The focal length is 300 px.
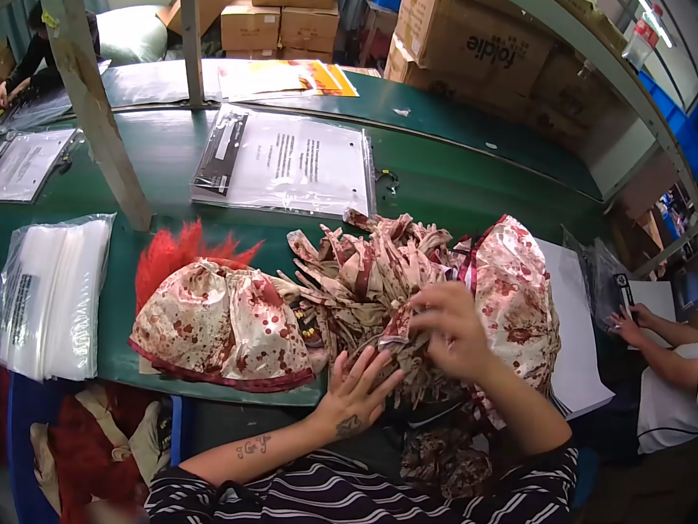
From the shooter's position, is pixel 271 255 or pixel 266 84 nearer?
pixel 271 255

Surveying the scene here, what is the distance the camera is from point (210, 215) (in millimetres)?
593

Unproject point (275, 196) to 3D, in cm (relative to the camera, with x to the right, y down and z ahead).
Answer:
(-15.6, -14.1, 61.7)

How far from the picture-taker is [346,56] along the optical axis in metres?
2.115

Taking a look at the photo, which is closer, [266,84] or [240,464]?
[240,464]

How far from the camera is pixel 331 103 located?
84.2 centimetres

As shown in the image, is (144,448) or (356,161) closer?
(144,448)

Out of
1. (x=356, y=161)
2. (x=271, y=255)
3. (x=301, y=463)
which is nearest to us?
(x=301, y=463)

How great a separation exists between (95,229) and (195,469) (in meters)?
0.486

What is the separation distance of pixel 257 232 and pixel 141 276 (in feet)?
0.828

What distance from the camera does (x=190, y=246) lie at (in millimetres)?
448

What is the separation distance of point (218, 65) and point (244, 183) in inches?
22.51

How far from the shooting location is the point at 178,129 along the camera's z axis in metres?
0.730

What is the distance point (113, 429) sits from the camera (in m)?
0.491

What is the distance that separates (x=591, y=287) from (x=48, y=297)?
4.867ft

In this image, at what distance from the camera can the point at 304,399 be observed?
451 mm

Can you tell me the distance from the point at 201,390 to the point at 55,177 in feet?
2.305

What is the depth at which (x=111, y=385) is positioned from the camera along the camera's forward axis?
573 mm

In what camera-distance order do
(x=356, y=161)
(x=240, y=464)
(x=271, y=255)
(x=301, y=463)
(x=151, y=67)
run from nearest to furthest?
(x=240, y=464), (x=301, y=463), (x=271, y=255), (x=356, y=161), (x=151, y=67)

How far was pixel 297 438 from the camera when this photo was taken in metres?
0.392

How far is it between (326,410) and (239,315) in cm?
19.3

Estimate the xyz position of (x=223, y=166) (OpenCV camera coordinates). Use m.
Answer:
(-0.269, -0.208, 0.588)

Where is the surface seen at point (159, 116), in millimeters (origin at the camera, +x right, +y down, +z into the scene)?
(-564, -450, 701)
